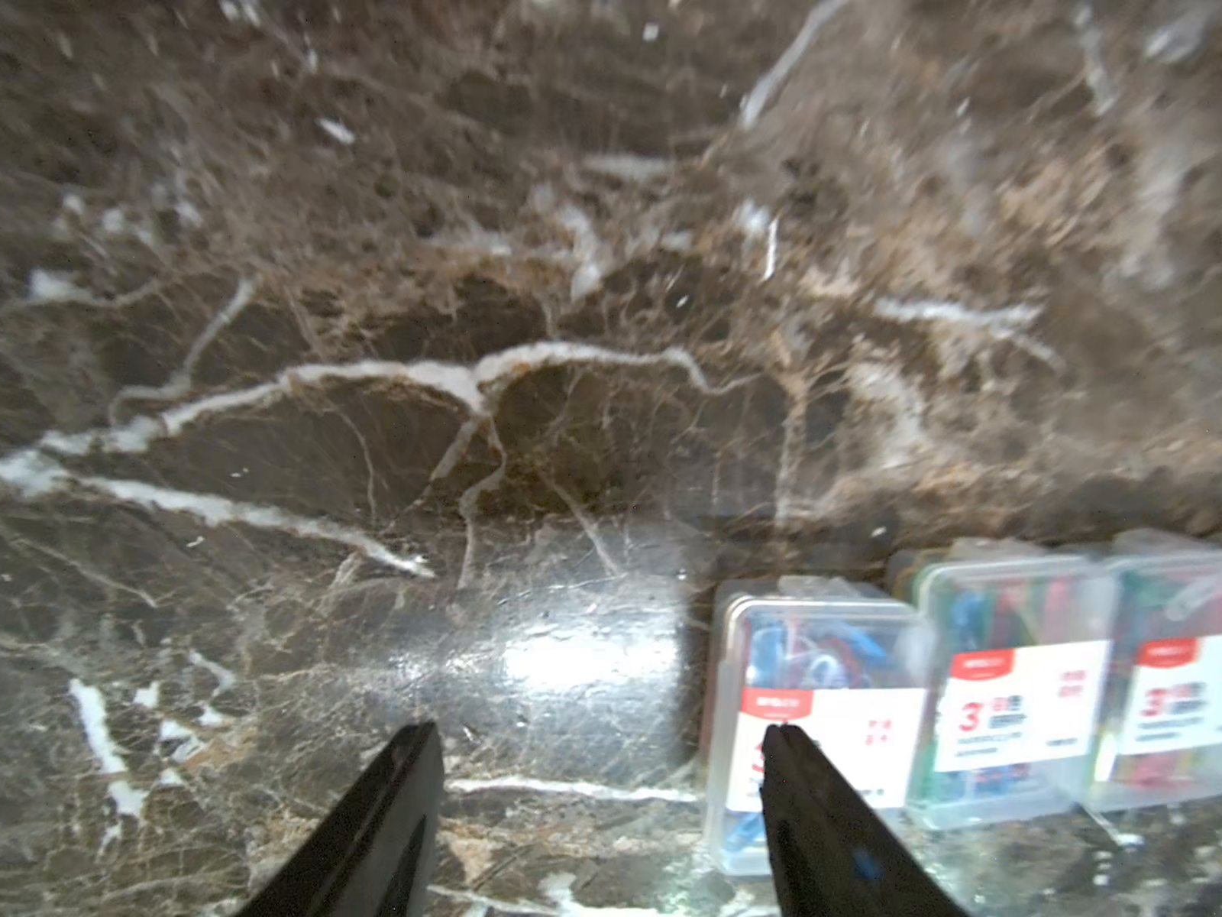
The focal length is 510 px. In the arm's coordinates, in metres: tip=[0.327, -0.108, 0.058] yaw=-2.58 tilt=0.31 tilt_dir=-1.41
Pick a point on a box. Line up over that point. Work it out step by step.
Box: at (1197, 628)
Where the gripper would land: (577, 621)
Offset right in the image ≈ 0.164 m
Offset up in the image ≈ 0.000 m
Image right, in the arm's axes = (cos(yaw), sin(yaw)) = (cos(-2.58), sin(-2.58)) = (-0.846, -0.533)
Image up, in the arm's axes = (-sin(yaw), cos(yaw)) = (0.533, -0.846)
Move = offset right × image right + offset up × image up = 0.164 × (-0.846, -0.533) + 0.000 × (0.533, -0.846) = (-0.139, -0.087) m
Goal = tip + move = (0.327, -0.108) + (-0.139, -0.087) = (0.188, -0.195) m
Distance to move = √((-0.139)² + (-0.087)²) = 0.164 m
Already lined up (within 0.02 m)? 0.164 ≥ 0.02, so no
